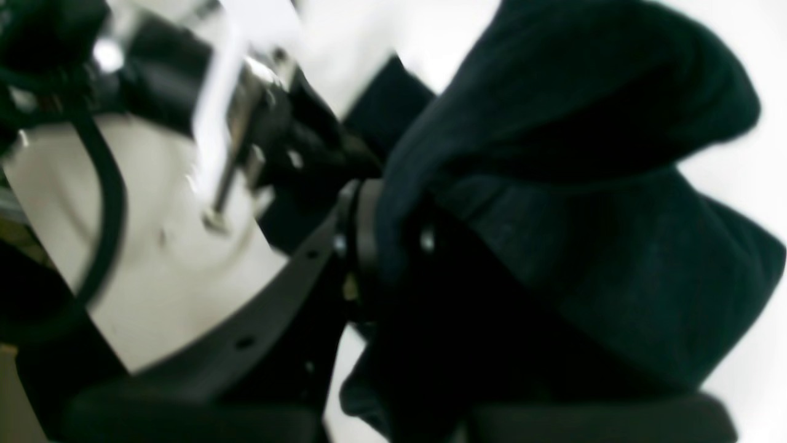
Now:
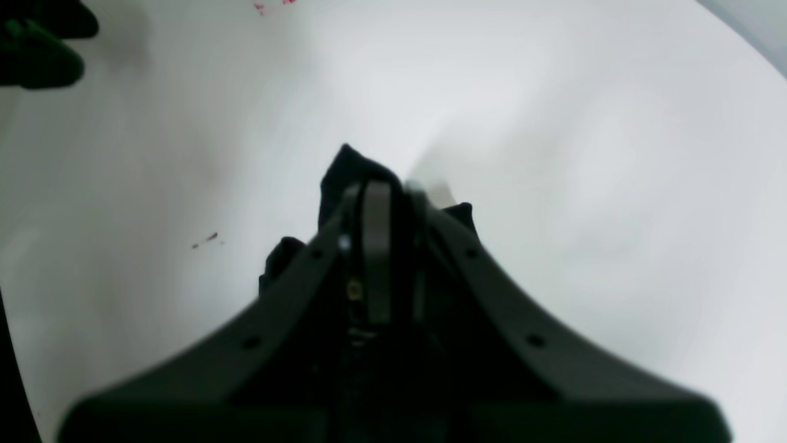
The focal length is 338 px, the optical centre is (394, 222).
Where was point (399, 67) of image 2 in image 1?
out of view
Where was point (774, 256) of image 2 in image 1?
out of view
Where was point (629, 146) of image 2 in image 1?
out of view
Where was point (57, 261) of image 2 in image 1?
[80, 186]
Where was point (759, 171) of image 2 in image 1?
out of view
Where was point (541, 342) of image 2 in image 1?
on the gripper
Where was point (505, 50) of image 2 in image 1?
out of view
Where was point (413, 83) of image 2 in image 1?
out of view
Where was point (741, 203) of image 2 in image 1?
out of view
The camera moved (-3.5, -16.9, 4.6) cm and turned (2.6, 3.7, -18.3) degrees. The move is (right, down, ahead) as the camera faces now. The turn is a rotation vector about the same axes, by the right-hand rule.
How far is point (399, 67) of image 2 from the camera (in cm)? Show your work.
In image 1: out of view, so can't triangulate
Depth by eye ≈ 34.9 cm
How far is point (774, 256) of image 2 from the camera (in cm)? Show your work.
In image 1: out of view, so can't triangulate
Depth by eye ≈ 25.5 cm
